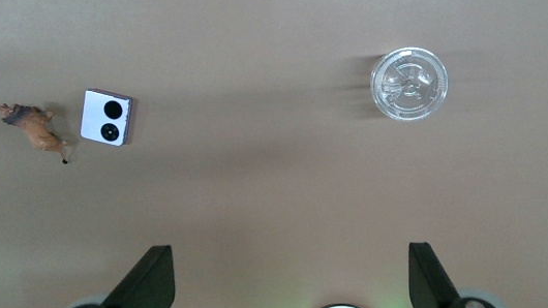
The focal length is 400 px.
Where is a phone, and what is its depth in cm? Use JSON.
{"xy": [105, 117], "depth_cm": 66.6}
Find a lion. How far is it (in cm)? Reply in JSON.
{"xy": [30, 126], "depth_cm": 65.7}
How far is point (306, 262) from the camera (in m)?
0.727
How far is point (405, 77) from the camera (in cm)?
52.5
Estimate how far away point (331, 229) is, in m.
0.712
